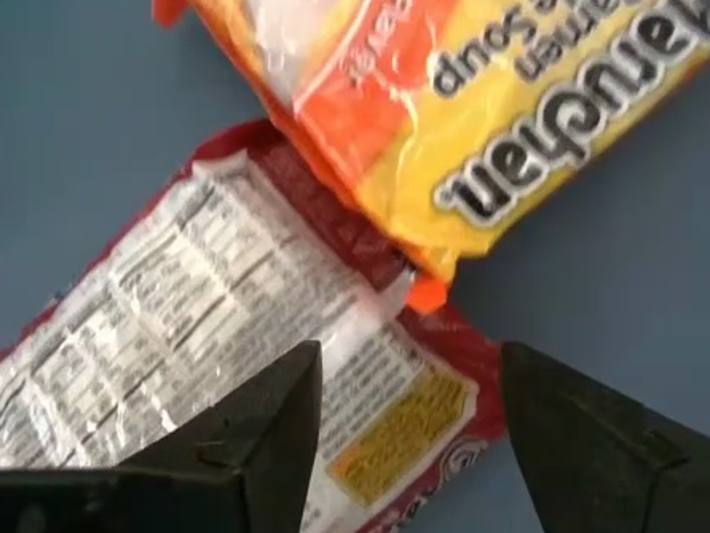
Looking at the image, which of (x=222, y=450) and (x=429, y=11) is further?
(x=429, y=11)

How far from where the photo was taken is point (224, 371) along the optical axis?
11.9 cm

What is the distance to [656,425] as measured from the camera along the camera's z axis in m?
0.068

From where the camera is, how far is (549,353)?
0.145 meters

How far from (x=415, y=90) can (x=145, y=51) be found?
0.086m

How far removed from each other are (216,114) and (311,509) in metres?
0.109

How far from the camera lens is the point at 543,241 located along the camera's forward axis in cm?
14.4

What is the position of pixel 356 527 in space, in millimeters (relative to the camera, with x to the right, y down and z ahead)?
(0, 59, 116)

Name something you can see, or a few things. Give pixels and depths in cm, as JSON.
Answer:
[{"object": "dark red packet", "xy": [169, 332], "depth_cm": 12.3}]

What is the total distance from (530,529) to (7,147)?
0.191 m

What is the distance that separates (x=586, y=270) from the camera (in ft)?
0.471

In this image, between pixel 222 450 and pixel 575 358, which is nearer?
pixel 222 450

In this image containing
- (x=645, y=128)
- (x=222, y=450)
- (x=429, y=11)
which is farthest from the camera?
(x=645, y=128)

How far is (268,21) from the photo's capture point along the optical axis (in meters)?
0.117

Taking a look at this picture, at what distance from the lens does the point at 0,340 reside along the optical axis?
0.157m

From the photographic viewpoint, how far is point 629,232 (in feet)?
0.467

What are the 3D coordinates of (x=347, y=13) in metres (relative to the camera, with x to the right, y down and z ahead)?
(-0.002, -0.057, 0.116)

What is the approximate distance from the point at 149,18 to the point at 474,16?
0.096 metres
